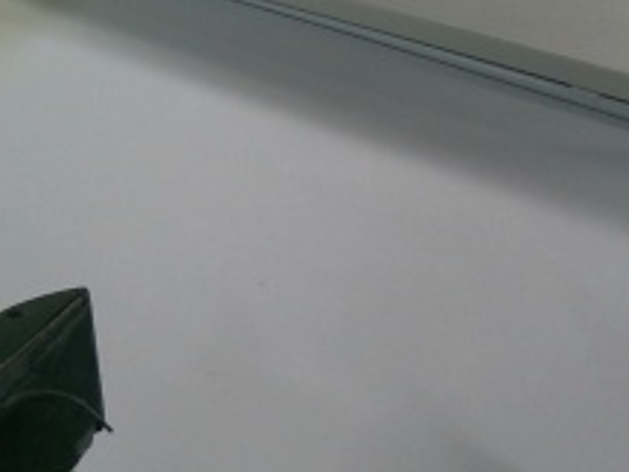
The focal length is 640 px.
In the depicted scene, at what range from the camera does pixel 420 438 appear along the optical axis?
141mm

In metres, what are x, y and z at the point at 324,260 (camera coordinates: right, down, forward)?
(0.003, 0.007, 0.180)

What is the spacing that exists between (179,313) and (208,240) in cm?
2.6

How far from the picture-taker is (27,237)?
20.9 cm

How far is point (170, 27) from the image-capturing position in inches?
10.98

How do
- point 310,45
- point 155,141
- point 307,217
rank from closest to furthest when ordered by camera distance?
1. point 307,217
2. point 155,141
3. point 310,45

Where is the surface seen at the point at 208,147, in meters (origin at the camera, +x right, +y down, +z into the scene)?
(-0.037, -0.030, 0.223)

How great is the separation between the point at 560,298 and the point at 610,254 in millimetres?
20

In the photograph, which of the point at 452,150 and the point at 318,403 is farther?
the point at 452,150

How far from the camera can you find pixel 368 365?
0.512ft

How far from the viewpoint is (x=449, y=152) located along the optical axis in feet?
0.655

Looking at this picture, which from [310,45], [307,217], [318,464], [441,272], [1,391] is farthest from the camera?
[310,45]

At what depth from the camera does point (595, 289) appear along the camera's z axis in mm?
158

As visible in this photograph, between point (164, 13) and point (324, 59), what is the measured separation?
0.088 metres

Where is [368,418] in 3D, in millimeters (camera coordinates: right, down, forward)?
(13, 43, 147)

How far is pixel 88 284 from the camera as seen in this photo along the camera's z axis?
0.190 meters

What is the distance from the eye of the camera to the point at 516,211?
0.590 ft

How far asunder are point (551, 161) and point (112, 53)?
185 millimetres

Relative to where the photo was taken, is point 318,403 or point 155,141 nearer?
point 318,403

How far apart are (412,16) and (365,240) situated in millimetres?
91

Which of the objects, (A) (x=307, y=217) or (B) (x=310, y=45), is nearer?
(A) (x=307, y=217)

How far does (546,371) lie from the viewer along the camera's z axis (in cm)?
14.6
